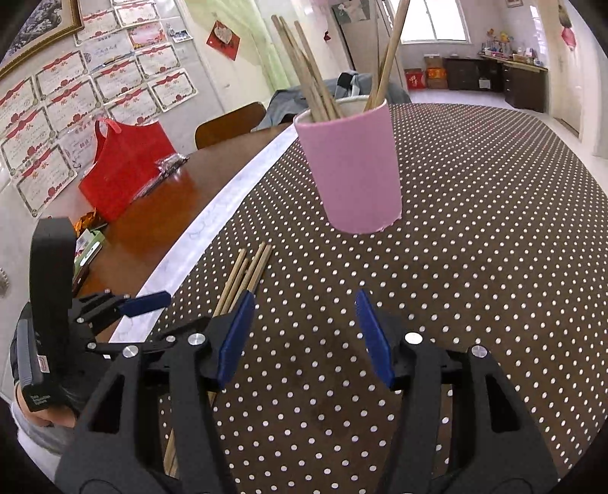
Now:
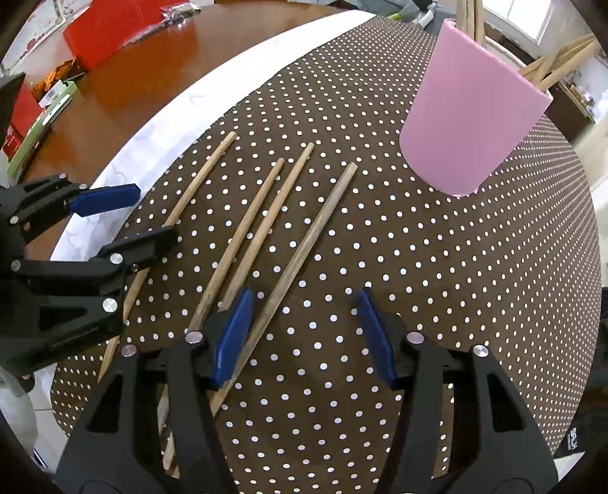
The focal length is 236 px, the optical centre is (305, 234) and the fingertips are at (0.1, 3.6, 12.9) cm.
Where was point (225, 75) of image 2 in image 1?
[211, 215]
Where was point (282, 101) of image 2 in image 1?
[247, 222]
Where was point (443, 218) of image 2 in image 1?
[367, 251]
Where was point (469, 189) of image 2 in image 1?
[389, 219]
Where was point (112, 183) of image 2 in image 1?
[148, 293]
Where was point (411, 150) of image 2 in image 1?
[333, 217]
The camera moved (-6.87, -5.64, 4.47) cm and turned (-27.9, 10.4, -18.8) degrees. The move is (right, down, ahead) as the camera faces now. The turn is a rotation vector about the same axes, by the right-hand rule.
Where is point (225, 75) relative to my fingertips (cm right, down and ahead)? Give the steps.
Same point in image 1: (211, 215)
Lens distortion: too large to triangulate
Depth by eye ≈ 19.2 cm
Right of the camera ≈ -8.2 cm
Down from the camera ≈ -16.4 cm
Offset = (right, down, depth) - fingertips = (-8.2, -16.4, 19.2) - (0.1, 3.6, 12.9) = (-8.3, -20.0, 6.3) cm
Between the fingers? no
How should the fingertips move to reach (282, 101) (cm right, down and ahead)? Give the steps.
Same point in image 1: (247, 222)
Lens distortion: significant, but it mostly cancels in the depth
With the camera's turn undone = (247, 222) rotated by (27.9, -10.4, 18.8) degrees = (214, 56)
Disparity in x = 214 - 282 = -68 px
Pixels from centre = 214 - 305 = -91 px
Depth = (focal length × move right - pixels from centre × move ahead) / disparity = (236 × (-6.87) - (-91) × 4.47) / (-68) = (-1621.32 - (-406.77)) / (-68) = -1214.55 / (-68) = 17.9 cm
Right of the camera ≈ -2.0 cm
Down from the camera ≈ -11.5 cm
Offset = (right, down, depth) - fingertips = (-2.0, -11.5, 17.9) - (0.1, 3.6, 12.9) = (-2.1, -15.1, 5.0) cm
Between the fingers? no
